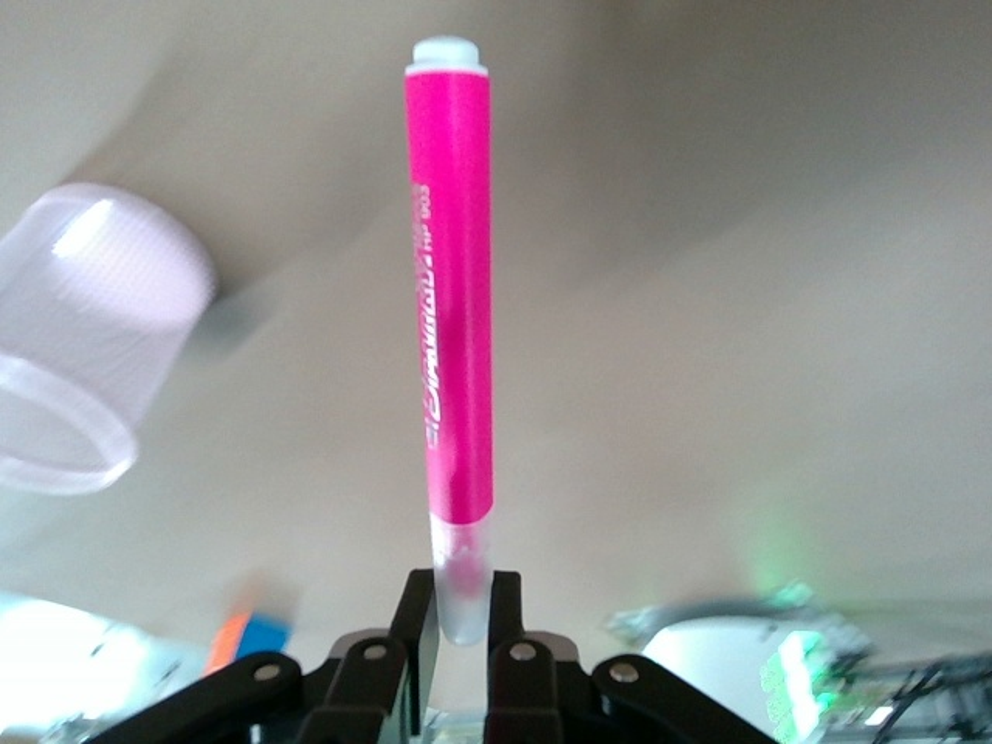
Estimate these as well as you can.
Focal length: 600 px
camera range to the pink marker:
0.106 m
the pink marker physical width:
0.013 m
